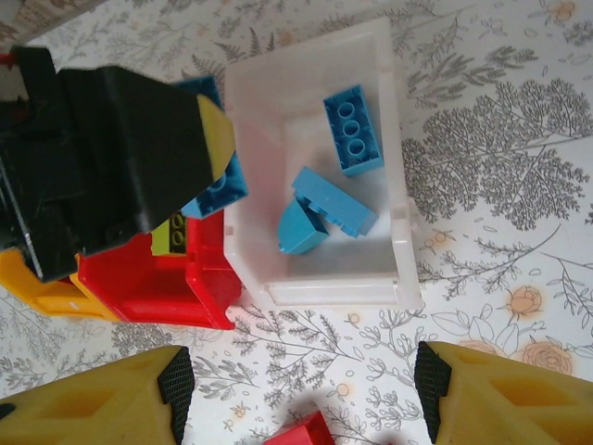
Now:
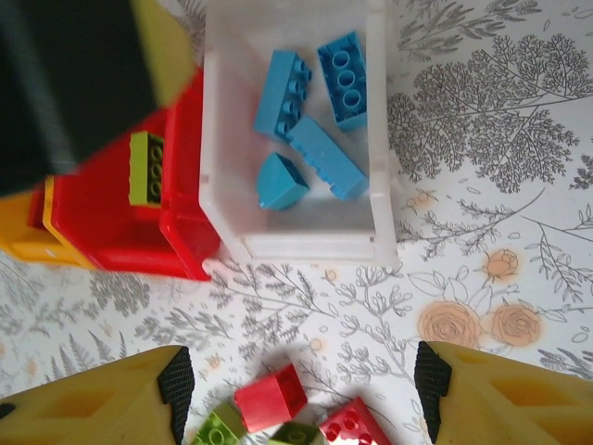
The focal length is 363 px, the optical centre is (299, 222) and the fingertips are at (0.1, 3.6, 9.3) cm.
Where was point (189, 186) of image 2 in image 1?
[213, 238]
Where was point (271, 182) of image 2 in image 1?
[292, 230]
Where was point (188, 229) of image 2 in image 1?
[211, 278]
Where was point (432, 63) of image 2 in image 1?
[438, 109]
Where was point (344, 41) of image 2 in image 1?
[349, 93]
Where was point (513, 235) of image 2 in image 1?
[534, 271]
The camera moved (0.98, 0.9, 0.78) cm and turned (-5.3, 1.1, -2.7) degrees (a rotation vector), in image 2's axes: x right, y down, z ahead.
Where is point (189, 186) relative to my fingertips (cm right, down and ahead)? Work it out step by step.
In image 1: (213, 238)
Lens distortion: small
Corrected for the turn = (213, 238) rotated by (5.3, -1.1, 2.7) degrees = (206, 200)
Parallax in x = 206 - 189 = 17 px
Pixels from centre = 206 - 299 = -93 px
Depth = (focal length * move right - pixels from centre * move ahead) / parallax = (363 * 0.98 - (-93) * 0.78) / 17 = (355.74 - (-72.54)) / 17 = 428.28 / 17 = 25.2 cm
Right of the camera = (x - centre x) * depth / focal length = (189 - 299) * 25.2 / 363 = -7.6 cm
Down from the camera = (y - centre y) * depth / focal length = (186 - 222) * 25.2 / 363 = -2.5 cm
From the fingertips = (right, down, depth) - fingertips = (-7.6, -2.5, 25.2) - (0.1, 3.6, 9.3) = (-7.7, -6.1, 15.9) cm
Between the fingers? no
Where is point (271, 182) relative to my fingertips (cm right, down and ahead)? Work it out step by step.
In image 1: (292, 230)
Lens distortion: small
Corrected for the turn = (292, 230) rotated by (5.3, -1.1, 2.7) degrees = (285, 196)
Parallax in x = 285 - 271 = 14 px
Pixels from centre = 285 - 299 = -14 px
Depth = (focal length * move right - pixels from centre * move ahead) / parallax = (363 * 0.98 - (-14) * 0.78) / 14 = (355.74 - (-10.92)) / 14 = 366.66 / 14 = 26.2 cm
Right of the camera = (x - centre x) * depth / focal length = (271 - 299) * 26.2 / 363 = -2.0 cm
Down from the camera = (y - centre y) * depth / focal length = (182 - 222) * 26.2 / 363 = -2.9 cm
From the fingertips = (right, down, depth) - fingertips = (-2.0, -2.9, 26.2) - (0.1, 3.6, 9.3) = (-2.1, -6.5, 16.9) cm
Between the fingers? no
